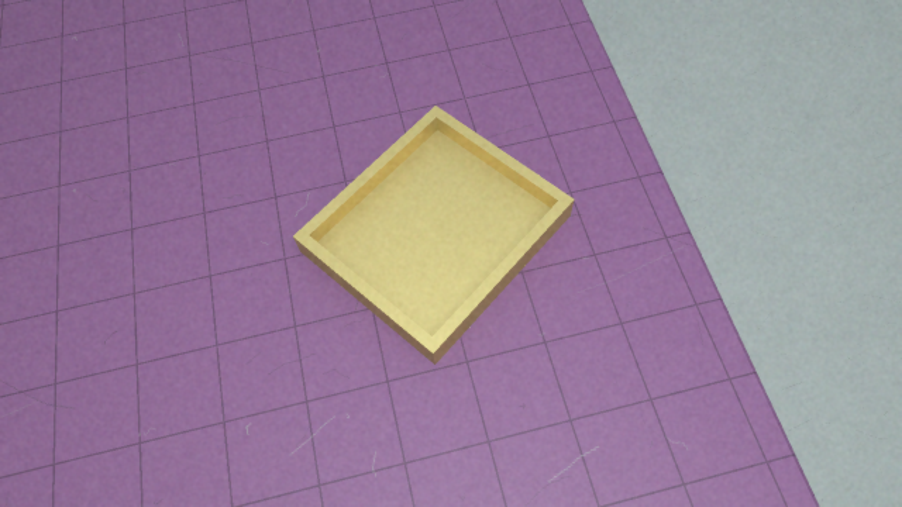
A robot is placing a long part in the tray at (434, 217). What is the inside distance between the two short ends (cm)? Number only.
7.0
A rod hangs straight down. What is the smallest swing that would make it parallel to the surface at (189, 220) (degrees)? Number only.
90
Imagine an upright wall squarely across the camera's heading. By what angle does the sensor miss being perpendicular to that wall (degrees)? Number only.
27
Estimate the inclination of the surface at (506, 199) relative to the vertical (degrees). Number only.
90
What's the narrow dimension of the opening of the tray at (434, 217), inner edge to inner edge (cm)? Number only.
6.0
